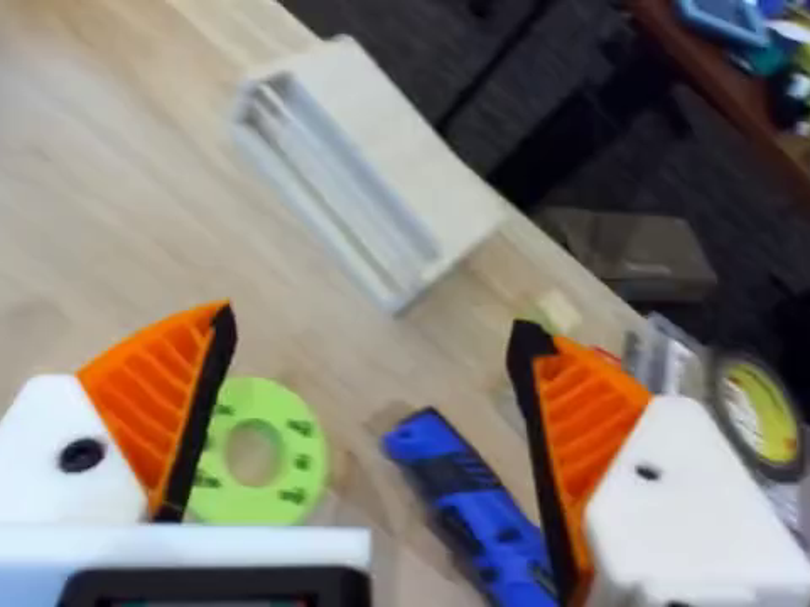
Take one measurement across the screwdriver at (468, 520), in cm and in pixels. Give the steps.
Real span ≈ 5.0 cm
Opposite edges: (443, 537), (509, 493)
Apparent span = √((509 − 443)² + (537 − 493)²) = 79 px
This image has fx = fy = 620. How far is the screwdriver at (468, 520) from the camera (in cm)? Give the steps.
Depth = focal length × real span / apparent span = 620 × 5.0 / 79 = 39.2 cm
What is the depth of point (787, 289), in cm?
246.9
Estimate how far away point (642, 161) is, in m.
2.416
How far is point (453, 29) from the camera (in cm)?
223.0
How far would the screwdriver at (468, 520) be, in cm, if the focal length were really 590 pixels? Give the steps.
Depth = focal length × real span / apparent span = 590 × 5.0 / 79 = 37.3 cm
